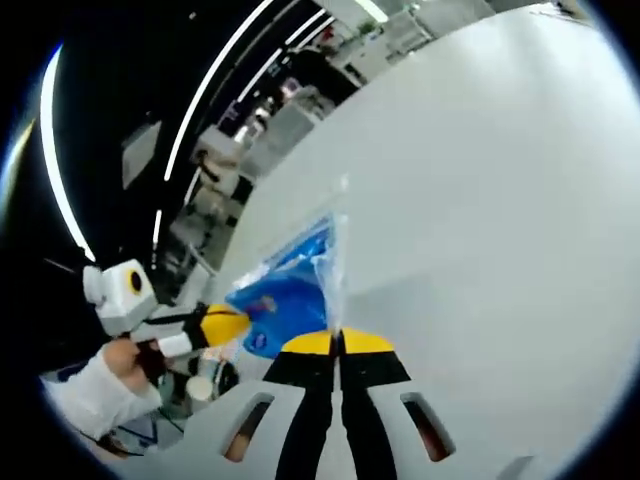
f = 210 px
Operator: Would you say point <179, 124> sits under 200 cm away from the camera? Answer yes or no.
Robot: no
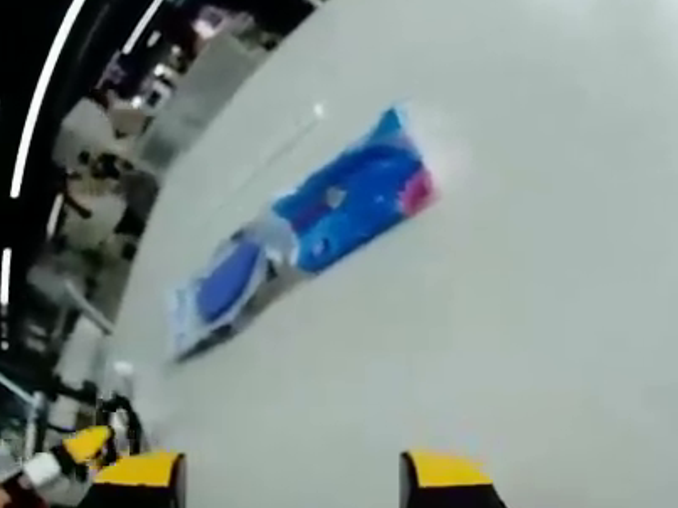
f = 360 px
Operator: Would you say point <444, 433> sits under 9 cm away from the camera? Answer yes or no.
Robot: no
